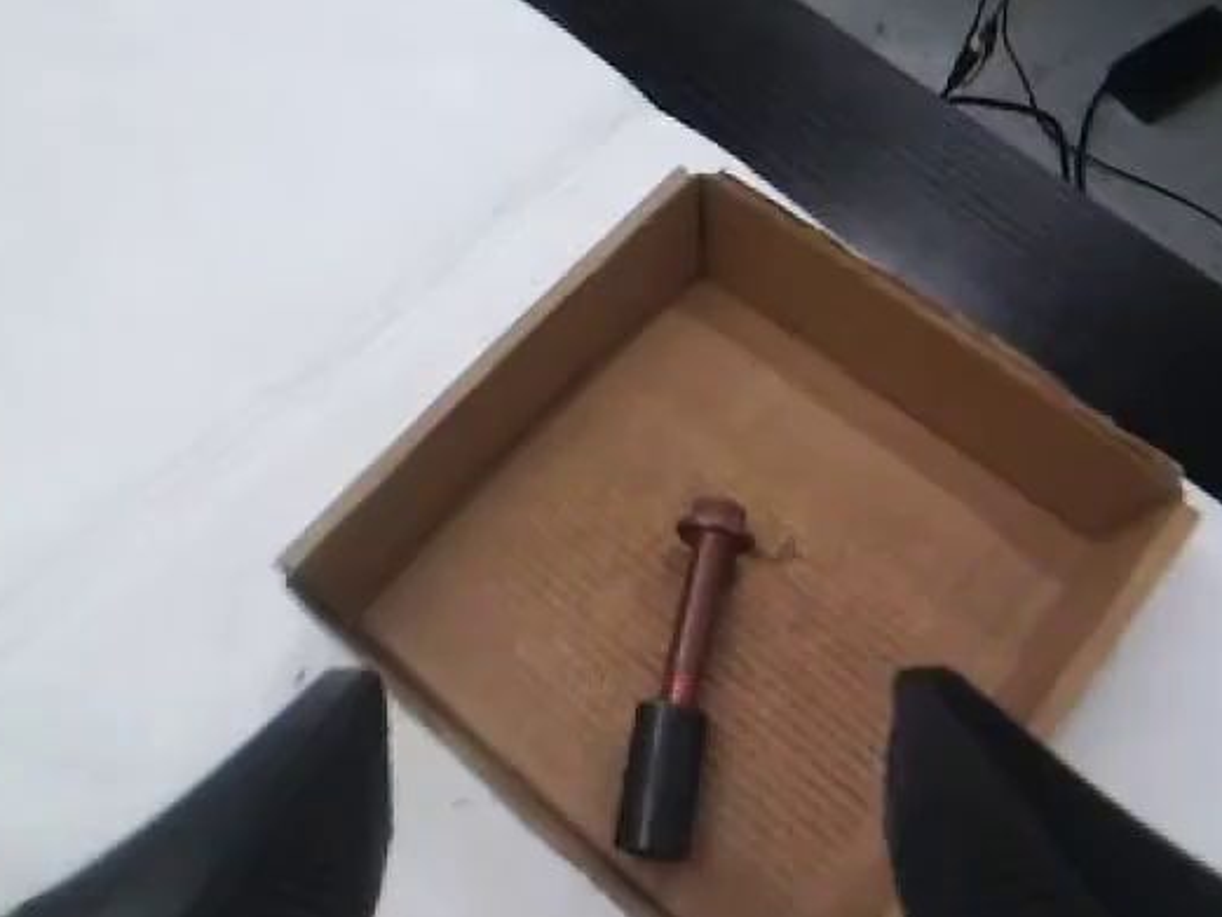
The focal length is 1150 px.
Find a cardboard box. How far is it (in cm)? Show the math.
Pixel: (953, 517)
Edges: (536, 826), (919, 298)
Apparent span = sqrt((919 - 536)^2 + (826 - 298)^2) = 652 px
Actual span ≈ 15.9 cm
Distance from the camera = focal length * actual span / apparent span = 1150 * 15.9 / 652 = 28.0 cm
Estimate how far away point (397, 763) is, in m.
0.28
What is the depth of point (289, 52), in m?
0.37
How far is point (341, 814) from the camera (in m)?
0.10
